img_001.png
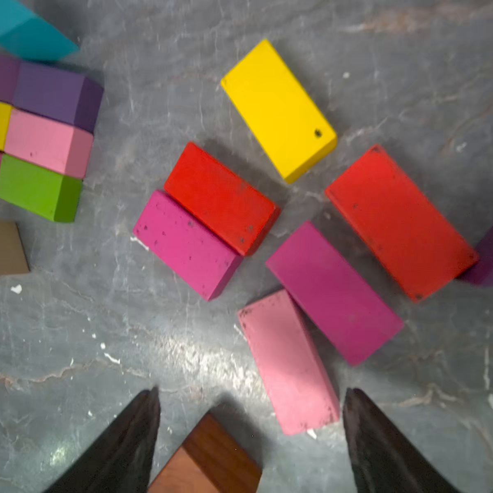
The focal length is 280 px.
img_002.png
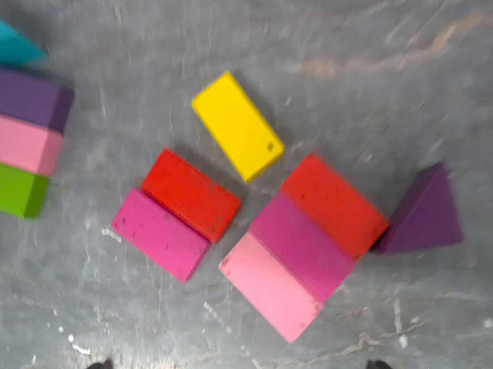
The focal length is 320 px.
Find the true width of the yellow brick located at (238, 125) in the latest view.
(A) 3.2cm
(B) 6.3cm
A
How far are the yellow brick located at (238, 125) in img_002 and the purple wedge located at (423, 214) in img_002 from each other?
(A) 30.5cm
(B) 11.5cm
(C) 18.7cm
B
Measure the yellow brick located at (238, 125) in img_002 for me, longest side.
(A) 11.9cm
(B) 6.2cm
B
